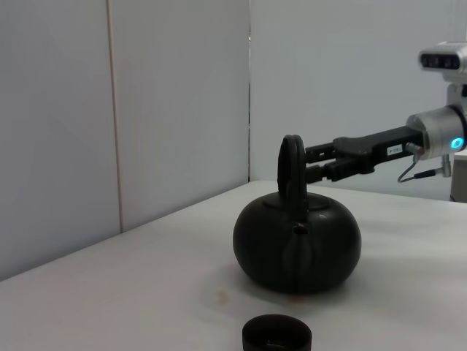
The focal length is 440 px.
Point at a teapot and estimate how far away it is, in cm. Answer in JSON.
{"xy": [297, 239], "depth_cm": 40.8}
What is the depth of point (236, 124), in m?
0.899
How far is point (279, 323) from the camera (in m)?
0.350
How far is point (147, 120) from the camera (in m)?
0.664
